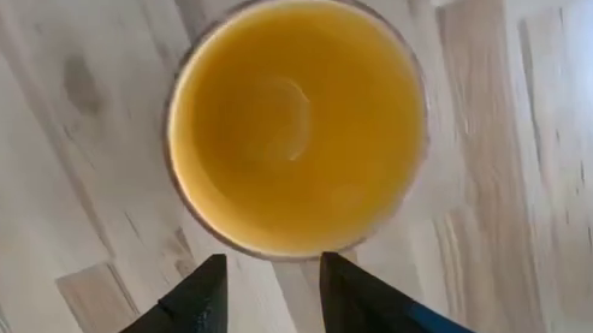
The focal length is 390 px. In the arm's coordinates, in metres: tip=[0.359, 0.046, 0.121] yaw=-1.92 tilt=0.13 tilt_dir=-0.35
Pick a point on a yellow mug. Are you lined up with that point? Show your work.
Yellow mug: at (297, 108)
Spot straight below the gripper: (268, 235)
Error right in the image: about 0.020 m
Error up in the image: about 0.045 m
Image right, in the arm's axes = (cos(yaw), sin(yaw)) = (cos(-1.92), sin(-1.92)) = (-0.342, -0.940)
Image up, in the arm's axes = (-sin(yaw), cos(yaw)) = (0.940, -0.342)
Move = error right * image right + error up * image up = 0.020 * (-0.342, -0.940) + 0.045 * (0.940, -0.342) = (0.035, -0.034) m
Target = tip + move = (0.359, 0.046) + (0.035, -0.034) = (0.394, 0.012) m
Length of the move = sqrt(0.035^2 + (-0.034)^2) = 0.049 m
Lined up (within 0.02 m)? 0.049 >= 0.02, so no
